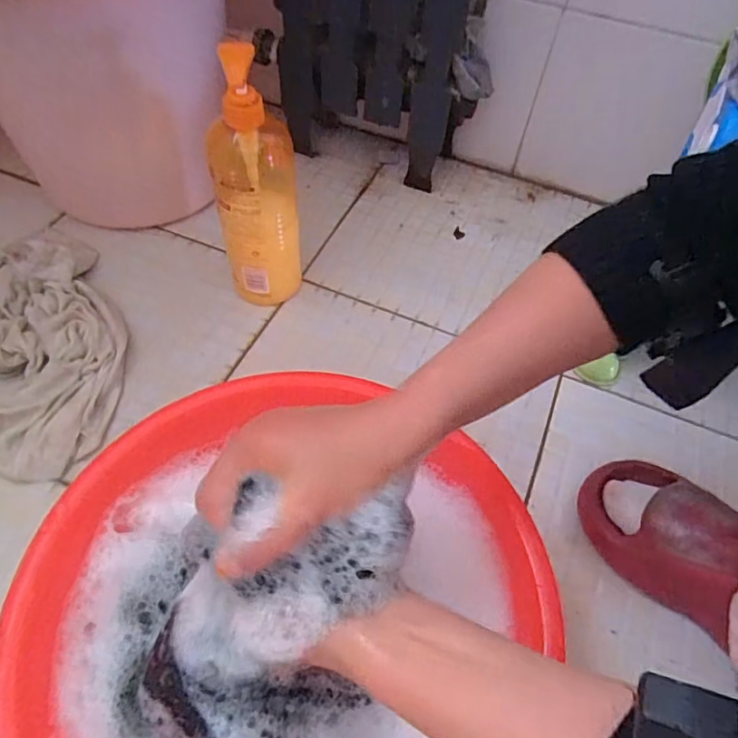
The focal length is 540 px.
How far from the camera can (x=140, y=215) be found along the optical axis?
0.651m

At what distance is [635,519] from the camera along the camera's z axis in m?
0.465

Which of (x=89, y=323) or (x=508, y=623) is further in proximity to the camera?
(x=89, y=323)

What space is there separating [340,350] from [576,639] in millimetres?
350

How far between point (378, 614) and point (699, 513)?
29.8 cm

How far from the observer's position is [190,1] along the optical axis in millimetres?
467

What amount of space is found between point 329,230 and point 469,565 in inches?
17.76

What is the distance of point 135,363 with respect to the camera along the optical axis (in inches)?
21.98

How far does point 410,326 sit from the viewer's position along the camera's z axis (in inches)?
24.45

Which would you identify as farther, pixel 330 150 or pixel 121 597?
pixel 330 150

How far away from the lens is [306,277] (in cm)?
65.0

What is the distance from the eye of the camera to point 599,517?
47.2 centimetres

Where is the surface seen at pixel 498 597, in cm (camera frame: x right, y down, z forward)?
(8.9, 15.7, 37.1)

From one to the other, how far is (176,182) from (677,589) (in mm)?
658

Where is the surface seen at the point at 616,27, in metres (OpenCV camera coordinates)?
(0.282, -0.390, 0.616)

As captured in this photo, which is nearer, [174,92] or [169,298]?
[174,92]

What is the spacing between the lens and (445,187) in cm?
76.0

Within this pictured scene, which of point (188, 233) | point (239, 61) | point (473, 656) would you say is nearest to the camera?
point (473, 656)

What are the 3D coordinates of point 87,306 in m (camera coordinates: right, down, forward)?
(-0.298, -0.066, 0.572)

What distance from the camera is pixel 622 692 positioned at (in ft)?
0.755

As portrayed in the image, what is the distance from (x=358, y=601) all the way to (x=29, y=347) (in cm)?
43.5

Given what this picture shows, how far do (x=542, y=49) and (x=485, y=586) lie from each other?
0.605m

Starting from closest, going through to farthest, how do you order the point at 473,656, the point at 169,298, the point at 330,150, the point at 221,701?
the point at 473,656 < the point at 221,701 < the point at 169,298 < the point at 330,150
